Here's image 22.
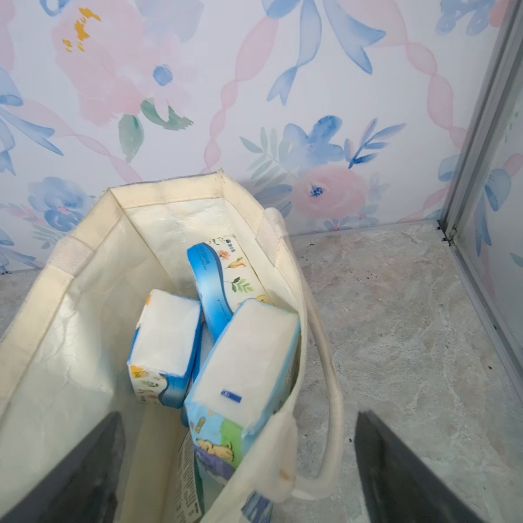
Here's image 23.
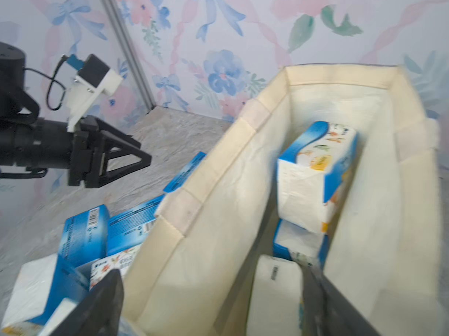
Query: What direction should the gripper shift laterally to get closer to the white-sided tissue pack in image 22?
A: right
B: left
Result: B: left
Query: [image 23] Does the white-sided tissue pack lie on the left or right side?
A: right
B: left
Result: A: right
